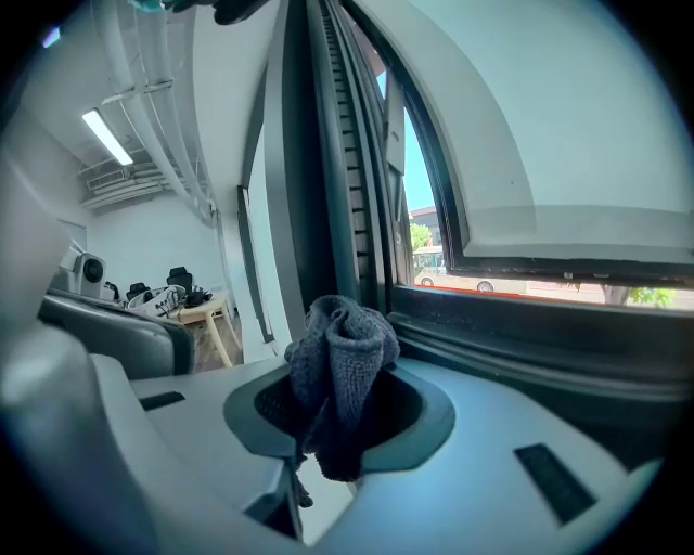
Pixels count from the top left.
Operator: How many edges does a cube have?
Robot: A cube has twelve edges.
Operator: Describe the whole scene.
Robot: A pale gripper holds a bunched dark cloth next to a dark-framed window. Through the window there is a bright street with a parked vehicle and some greenery. On the left is a white room with a table, black chairs, ceiling pipes and a lit ceiling light.
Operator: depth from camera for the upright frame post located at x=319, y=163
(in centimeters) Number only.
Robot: 11.3
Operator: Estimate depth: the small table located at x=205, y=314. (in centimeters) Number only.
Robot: 90.0
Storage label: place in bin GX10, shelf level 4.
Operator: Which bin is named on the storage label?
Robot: Bin GX10.
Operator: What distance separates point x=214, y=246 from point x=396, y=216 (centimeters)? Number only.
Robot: 358.0
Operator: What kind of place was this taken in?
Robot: It was taken indoors, by a window in a white-walled room that looks like an office or workshop.
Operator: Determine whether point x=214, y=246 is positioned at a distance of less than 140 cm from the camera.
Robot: nope
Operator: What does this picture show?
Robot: A dark cloth is held in a robot's gripper beside a window, with an office-like room in the background.
